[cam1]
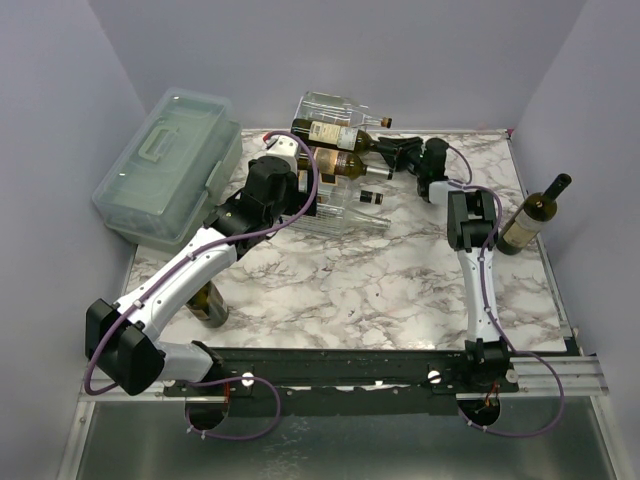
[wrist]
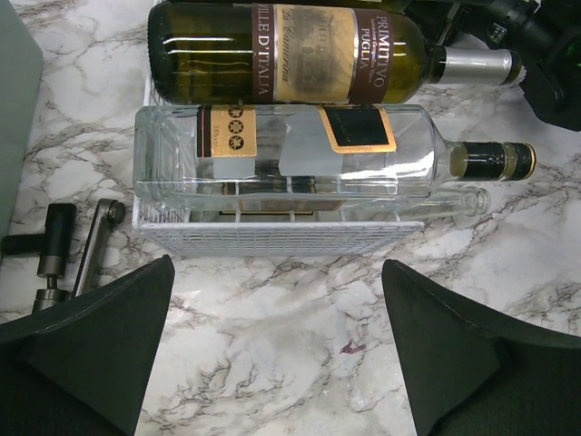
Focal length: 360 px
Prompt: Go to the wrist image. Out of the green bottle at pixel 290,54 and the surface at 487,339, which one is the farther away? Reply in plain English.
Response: Probably the green bottle at pixel 290,54.

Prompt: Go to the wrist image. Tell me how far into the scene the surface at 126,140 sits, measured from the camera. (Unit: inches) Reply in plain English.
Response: That's 15.8 inches.

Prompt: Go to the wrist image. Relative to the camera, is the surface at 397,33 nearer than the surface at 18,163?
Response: Yep.

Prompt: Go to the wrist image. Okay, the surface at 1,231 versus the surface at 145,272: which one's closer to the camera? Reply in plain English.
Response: the surface at 145,272

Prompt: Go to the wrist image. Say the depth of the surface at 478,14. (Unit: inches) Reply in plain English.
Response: 15.8 inches.

